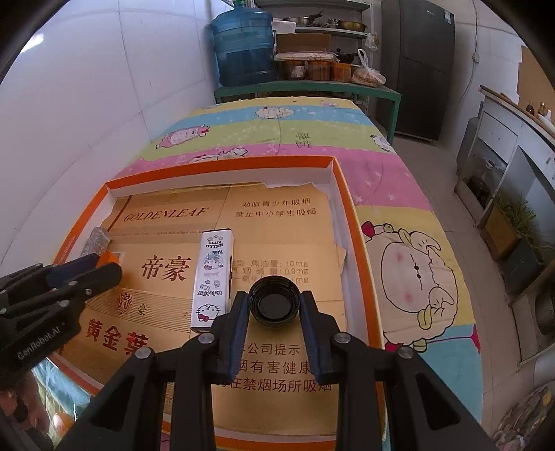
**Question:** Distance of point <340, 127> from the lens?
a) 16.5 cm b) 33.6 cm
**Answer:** b)

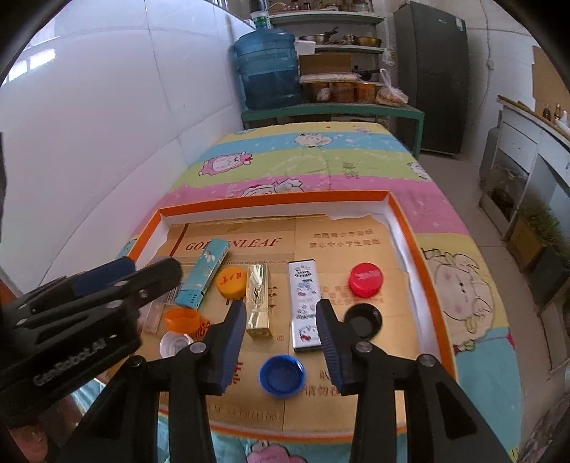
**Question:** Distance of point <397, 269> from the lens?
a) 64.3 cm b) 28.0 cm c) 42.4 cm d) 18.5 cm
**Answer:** d)

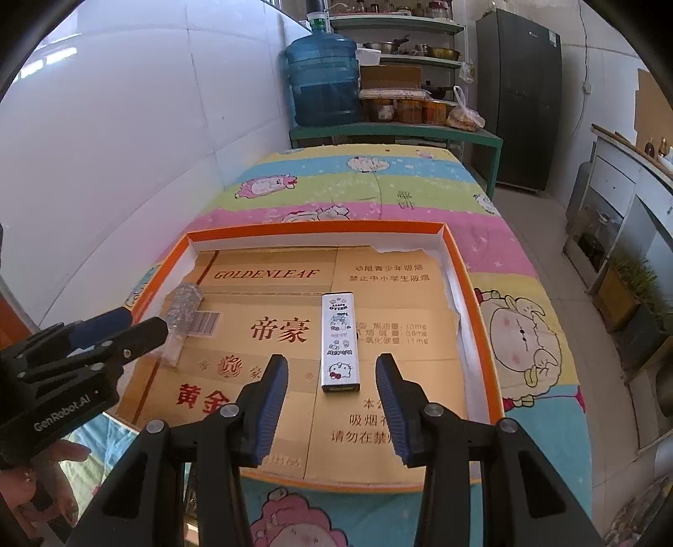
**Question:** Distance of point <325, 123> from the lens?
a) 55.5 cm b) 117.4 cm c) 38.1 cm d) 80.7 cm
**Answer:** d)

